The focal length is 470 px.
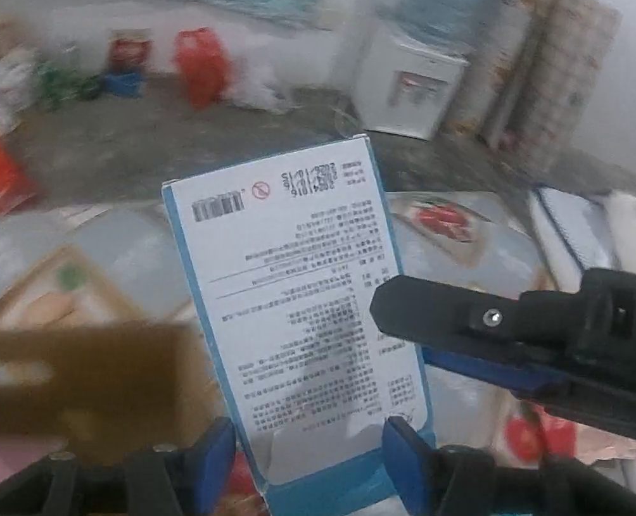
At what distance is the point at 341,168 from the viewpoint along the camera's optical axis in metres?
0.149

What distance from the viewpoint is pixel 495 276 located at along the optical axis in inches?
21.87

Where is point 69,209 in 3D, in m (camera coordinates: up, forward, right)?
(0.058, 0.461, -0.266)

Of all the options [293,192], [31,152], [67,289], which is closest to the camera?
[293,192]

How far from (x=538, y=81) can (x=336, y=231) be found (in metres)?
1.791

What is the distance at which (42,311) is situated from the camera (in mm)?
373

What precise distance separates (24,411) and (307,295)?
0.268 m

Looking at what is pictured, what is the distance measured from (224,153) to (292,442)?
4.264ft

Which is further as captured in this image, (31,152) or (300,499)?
(31,152)

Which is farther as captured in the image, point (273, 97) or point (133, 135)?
point (273, 97)

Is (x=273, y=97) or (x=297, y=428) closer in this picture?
(x=297, y=428)

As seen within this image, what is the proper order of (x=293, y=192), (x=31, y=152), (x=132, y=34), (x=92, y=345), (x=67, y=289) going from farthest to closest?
1. (x=132, y=34)
2. (x=31, y=152)
3. (x=67, y=289)
4. (x=92, y=345)
5. (x=293, y=192)

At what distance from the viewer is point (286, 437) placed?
0.484 ft

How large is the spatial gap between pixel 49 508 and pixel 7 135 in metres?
1.536

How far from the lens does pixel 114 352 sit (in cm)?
26.9

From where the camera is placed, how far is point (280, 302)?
14.7 cm

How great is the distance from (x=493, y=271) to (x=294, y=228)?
1.554ft

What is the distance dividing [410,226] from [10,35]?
5.096 ft

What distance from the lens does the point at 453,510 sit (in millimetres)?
71

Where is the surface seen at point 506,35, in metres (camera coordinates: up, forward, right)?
(0.796, 1.432, 0.650)

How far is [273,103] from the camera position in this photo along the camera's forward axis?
5.144 ft

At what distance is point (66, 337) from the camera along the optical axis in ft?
0.825

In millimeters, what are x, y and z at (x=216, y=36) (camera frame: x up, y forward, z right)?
(779, 1494, -343)
